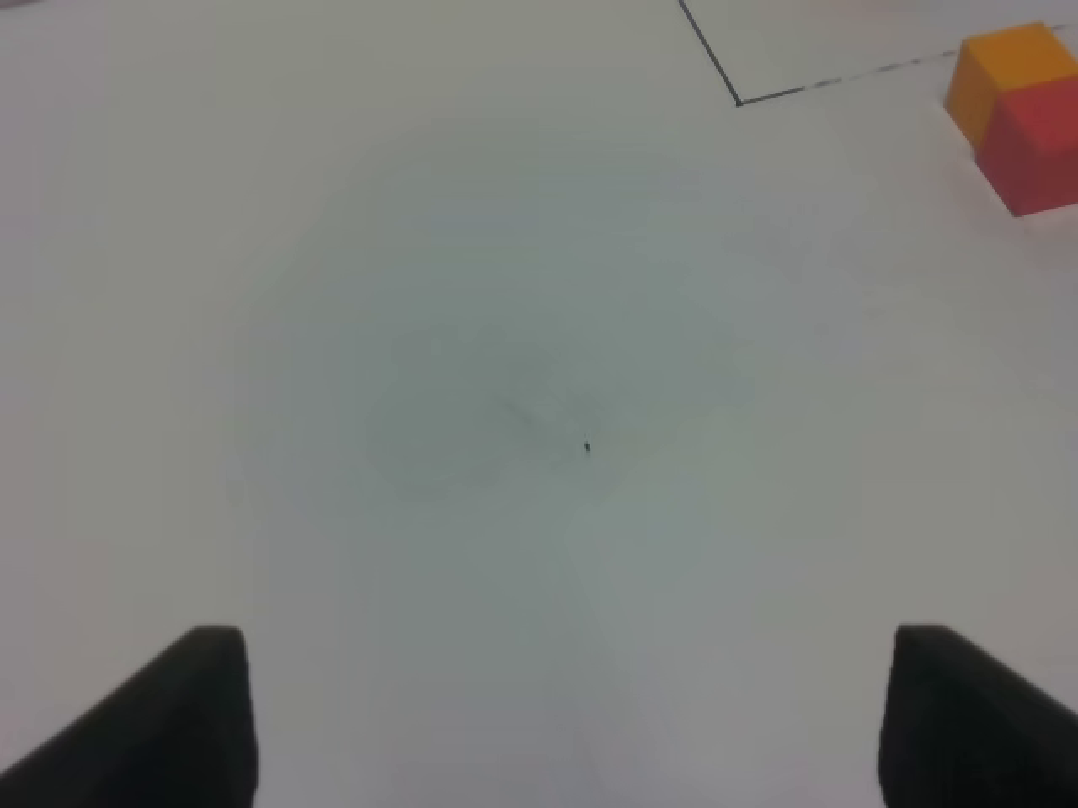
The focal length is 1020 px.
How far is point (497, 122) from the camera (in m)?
0.538
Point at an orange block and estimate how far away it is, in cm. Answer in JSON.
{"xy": [1019, 58], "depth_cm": 48.0}
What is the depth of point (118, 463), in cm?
41.9
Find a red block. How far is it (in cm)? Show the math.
Location: (1028, 159)
Edge pixels: (1027, 88), (1027, 214)
Span in pixels = 214 - 88 = 126 px
Physical span ≈ 5.7 cm
Depth = focal length × physical span / span in pixels = 1020 × 5.7 / 126 = 46.1 cm
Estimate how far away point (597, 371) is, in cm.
42.9
